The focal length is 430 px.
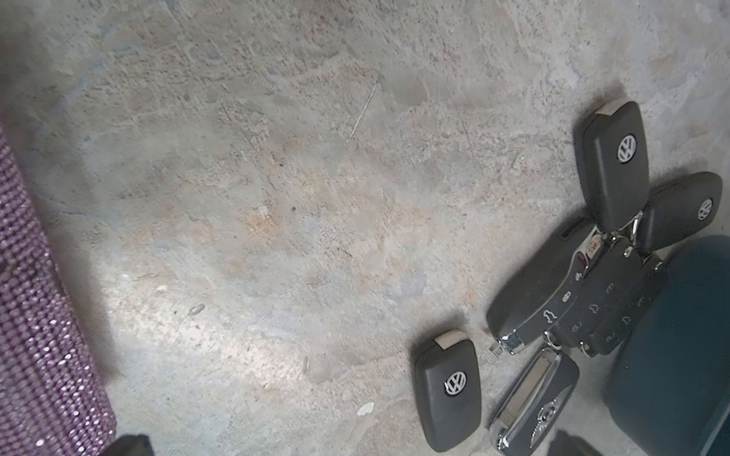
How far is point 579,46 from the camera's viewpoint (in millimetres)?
195

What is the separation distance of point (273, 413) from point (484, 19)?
0.178 metres

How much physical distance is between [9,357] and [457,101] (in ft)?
0.544

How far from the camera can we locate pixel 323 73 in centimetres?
14.8

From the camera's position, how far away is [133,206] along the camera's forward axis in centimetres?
13.5

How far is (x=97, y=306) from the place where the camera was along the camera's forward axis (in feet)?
0.463

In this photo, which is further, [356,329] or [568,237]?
[568,237]

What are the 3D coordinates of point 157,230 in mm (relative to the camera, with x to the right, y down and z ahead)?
(-70, 1, 142)

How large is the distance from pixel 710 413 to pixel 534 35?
0.220 m

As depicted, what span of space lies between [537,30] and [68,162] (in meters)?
0.182

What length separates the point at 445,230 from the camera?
0.197 m

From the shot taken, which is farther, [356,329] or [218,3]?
[356,329]

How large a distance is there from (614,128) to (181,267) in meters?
0.196

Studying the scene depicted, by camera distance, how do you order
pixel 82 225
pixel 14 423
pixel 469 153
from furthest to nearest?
pixel 469 153
pixel 82 225
pixel 14 423

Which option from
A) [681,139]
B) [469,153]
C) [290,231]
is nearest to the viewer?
[290,231]

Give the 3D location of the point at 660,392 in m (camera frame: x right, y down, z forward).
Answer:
(0.181, 0.094, 0.271)

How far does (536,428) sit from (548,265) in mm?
99

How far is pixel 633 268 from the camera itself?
0.247m

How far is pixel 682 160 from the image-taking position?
0.260 m

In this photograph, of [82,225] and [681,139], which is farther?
[681,139]

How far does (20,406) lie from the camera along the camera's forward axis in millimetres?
109

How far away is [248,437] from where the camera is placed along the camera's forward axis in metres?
0.187

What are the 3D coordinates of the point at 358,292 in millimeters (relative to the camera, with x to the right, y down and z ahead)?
(-4, 26, 187)
